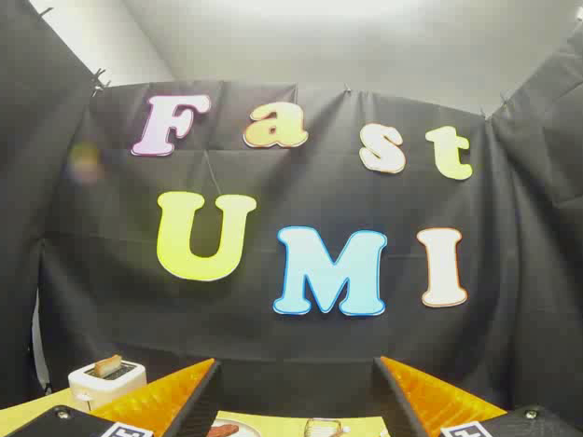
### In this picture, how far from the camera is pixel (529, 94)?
91.9 cm

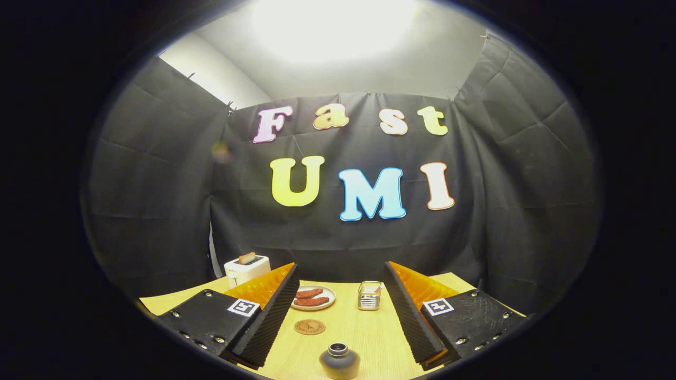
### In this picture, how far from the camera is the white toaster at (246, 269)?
50.4 cm

